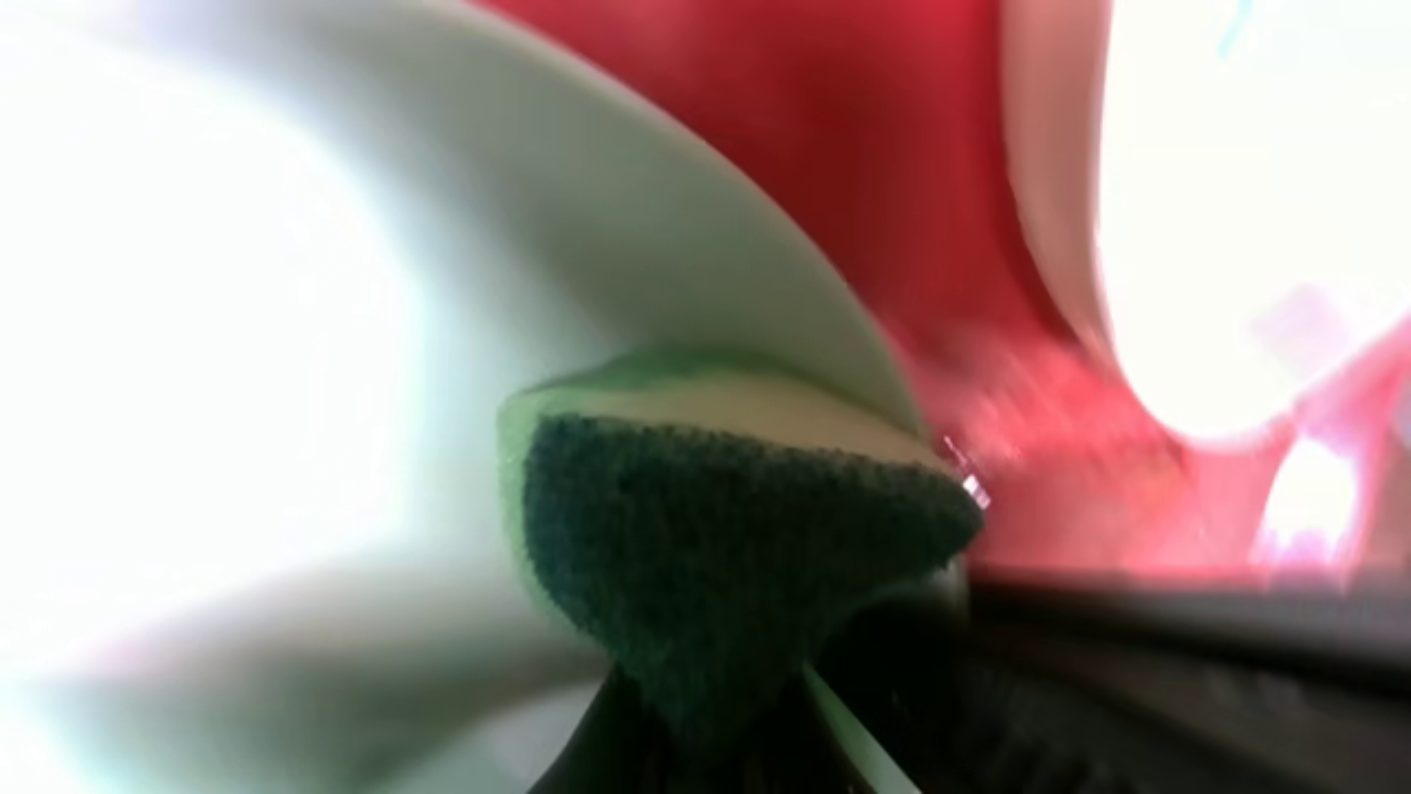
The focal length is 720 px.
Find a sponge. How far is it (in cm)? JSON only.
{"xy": [728, 508], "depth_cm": 6.7}
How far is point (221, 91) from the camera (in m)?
0.053
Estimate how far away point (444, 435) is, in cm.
7.4
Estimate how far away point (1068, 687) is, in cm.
8.0
